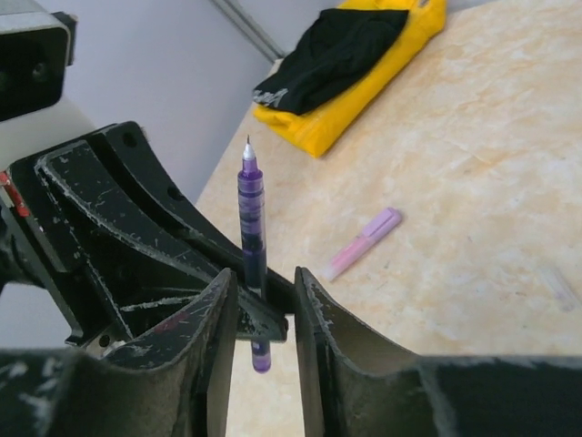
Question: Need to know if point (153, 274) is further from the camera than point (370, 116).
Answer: no

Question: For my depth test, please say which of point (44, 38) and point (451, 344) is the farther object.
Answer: point (451, 344)

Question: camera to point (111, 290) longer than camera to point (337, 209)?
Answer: no

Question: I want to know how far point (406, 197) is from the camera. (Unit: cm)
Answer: approx. 47.5 centimeters

